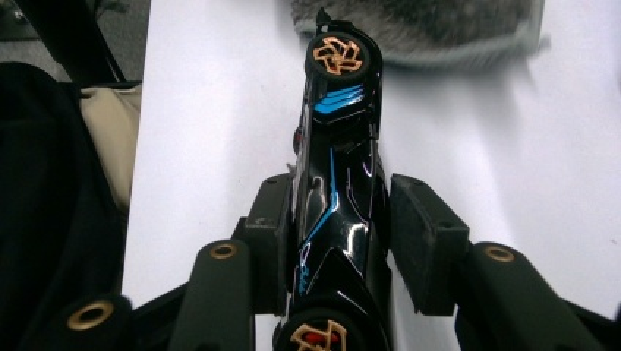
In this picture, how far from the camera is the sock near x=418, y=22? I need it in cm. Leave out the unit.
19.3
How far is the car near x=337, y=146 from me, looking through this camera? I need it in cm. Leave out the unit.
8.5
Could you check which is nearer to the camera, the point at x=27, y=262 or the point at x=208, y=173?
point at x=208, y=173
Distance from the sock near x=418, y=22 to the car near x=337, y=146? I need it in cm. Leave out the unit.
15.0
How far from the point at x=579, y=161 is the point at x=385, y=100? I need it in cm. Leave out the unit.
10.7
What is the Euclidean distance between the point at x=208, y=173 and the point at x=21, y=34? I need it in cm. Leave out the unit.
129.1
Is the point at x=21, y=34 further back in the scene than the point at x=579, y=161?
Yes
